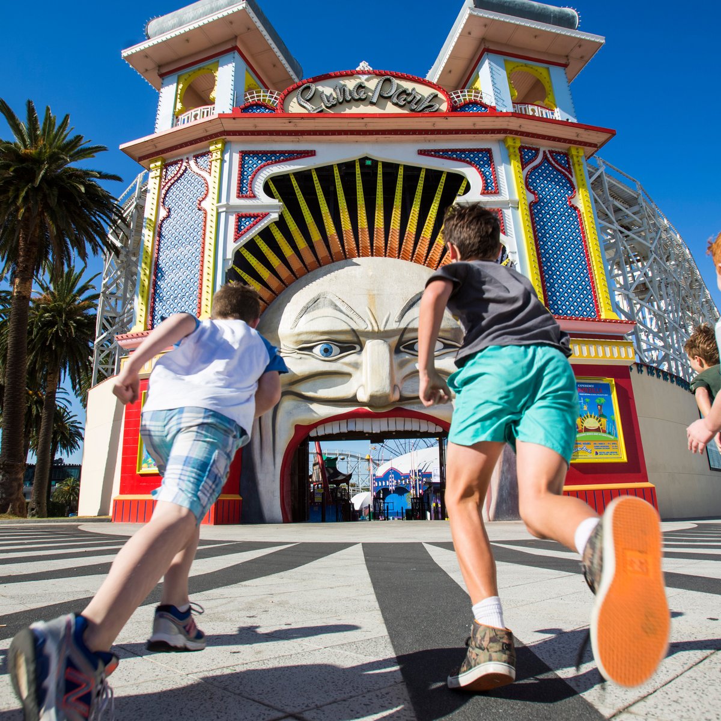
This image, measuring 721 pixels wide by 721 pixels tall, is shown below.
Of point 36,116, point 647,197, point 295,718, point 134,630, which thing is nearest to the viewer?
point 295,718

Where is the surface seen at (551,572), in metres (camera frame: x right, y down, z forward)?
(1.30, 1.45, 3.55)

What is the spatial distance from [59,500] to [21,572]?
4794 cm

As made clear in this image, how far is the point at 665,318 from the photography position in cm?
1812

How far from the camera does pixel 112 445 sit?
15516mm

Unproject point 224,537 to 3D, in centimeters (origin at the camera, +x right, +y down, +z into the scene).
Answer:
(-187, 243, 714)

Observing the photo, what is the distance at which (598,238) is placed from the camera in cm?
1301

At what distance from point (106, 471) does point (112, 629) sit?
16.3 metres

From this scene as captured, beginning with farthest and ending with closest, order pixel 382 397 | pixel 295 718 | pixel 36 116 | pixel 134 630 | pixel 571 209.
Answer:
pixel 36 116 → pixel 571 209 → pixel 382 397 → pixel 134 630 → pixel 295 718

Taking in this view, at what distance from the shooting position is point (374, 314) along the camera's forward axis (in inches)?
452

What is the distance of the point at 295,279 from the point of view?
12844 millimetres

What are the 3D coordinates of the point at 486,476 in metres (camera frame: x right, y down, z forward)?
(0.42, 0.38, 1.73)

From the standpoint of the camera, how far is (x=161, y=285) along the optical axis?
41.2 feet

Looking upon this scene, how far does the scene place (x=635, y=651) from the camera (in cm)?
118

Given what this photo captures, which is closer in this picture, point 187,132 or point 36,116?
point 187,132

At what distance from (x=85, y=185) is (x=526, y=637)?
60.4 ft

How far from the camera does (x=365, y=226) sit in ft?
42.4

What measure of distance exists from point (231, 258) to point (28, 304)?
726cm

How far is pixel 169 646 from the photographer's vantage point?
65.4 inches

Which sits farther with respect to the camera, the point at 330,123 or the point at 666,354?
the point at 666,354

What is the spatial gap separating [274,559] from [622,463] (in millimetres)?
9743

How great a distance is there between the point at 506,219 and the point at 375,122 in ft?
13.1

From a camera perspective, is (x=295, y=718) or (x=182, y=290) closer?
(x=295, y=718)
